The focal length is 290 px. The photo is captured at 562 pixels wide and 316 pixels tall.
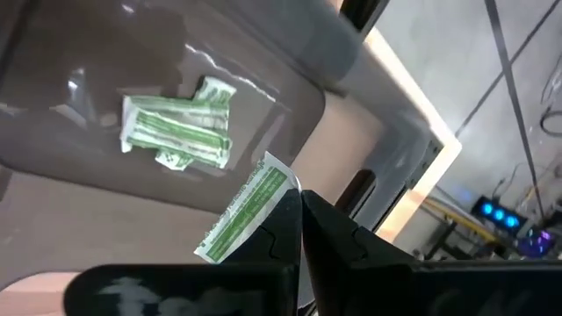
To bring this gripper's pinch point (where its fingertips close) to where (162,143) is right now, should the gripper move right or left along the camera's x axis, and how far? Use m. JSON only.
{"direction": "left", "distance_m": 0.075}

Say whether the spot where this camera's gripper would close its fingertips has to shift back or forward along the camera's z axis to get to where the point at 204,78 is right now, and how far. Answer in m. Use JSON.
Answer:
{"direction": "forward", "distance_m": 0.053}

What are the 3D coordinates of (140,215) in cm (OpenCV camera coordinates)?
(-9.0, 3.8, 18.6)

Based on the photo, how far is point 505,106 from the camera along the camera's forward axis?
1.93 m

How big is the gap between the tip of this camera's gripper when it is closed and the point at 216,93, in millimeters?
90

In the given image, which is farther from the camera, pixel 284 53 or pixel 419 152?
pixel 419 152

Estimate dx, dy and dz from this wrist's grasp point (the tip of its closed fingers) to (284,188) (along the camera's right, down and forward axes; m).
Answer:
(-0.008, -0.006, 0.002)

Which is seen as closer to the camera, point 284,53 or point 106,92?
point 106,92

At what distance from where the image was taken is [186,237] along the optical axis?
0.704 feet

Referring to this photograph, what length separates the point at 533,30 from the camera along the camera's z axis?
172.3 cm

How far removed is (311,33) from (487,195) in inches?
118.55

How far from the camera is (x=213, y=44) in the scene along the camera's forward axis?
0.517 ft

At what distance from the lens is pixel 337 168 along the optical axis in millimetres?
272

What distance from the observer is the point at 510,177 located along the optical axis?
253.0cm

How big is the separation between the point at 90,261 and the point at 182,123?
11.2 centimetres

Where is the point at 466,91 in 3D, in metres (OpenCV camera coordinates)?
(1.142, -0.396, 1.715)

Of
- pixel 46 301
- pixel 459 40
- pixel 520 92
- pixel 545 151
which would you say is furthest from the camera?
pixel 545 151

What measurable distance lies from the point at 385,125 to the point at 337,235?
8.87 inches

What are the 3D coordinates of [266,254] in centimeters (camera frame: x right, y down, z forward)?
(-0.3, 2.1, 6.1)

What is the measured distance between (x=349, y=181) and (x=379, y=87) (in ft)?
0.34

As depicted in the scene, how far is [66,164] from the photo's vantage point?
14.9 centimetres

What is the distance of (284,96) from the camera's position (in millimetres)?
200

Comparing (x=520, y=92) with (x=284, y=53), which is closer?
(x=284, y=53)

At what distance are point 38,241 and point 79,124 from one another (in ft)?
0.25

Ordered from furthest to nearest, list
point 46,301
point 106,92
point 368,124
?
point 368,124, point 46,301, point 106,92

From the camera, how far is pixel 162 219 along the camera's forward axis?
19.6 cm

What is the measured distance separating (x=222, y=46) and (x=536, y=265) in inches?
6.30
